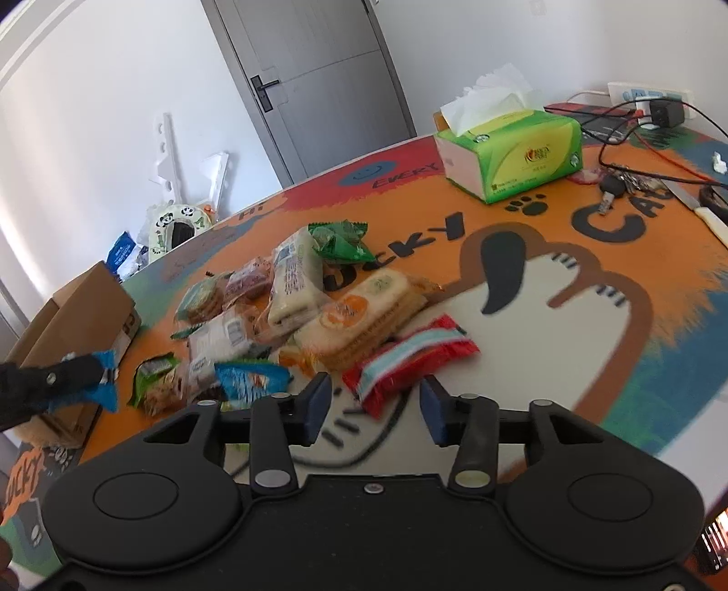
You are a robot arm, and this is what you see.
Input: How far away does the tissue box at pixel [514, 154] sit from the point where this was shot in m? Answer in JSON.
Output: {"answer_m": 0.265}
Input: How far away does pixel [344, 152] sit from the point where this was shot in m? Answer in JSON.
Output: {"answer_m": 1.855}
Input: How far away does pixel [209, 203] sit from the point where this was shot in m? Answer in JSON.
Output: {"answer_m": 1.671}
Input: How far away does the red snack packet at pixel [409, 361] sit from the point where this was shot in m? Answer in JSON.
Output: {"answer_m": 0.168}
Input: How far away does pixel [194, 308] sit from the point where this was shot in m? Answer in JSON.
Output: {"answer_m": 0.289}
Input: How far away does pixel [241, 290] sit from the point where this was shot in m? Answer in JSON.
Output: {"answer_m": 0.285}
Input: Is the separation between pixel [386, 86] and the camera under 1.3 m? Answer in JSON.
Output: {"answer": false}
